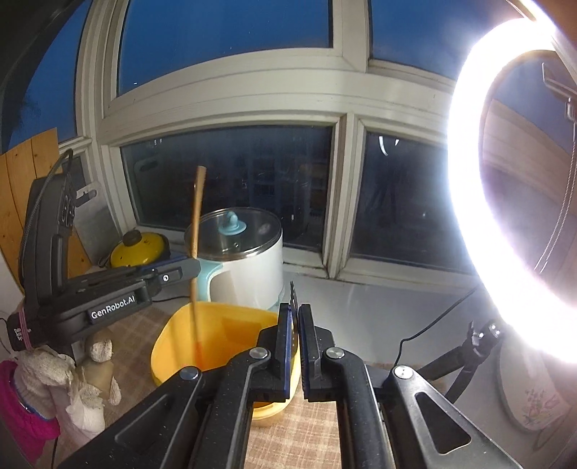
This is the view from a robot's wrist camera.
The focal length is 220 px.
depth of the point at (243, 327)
25 cm
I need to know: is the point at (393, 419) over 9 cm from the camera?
no
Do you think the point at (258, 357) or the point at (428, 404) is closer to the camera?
the point at (428, 404)
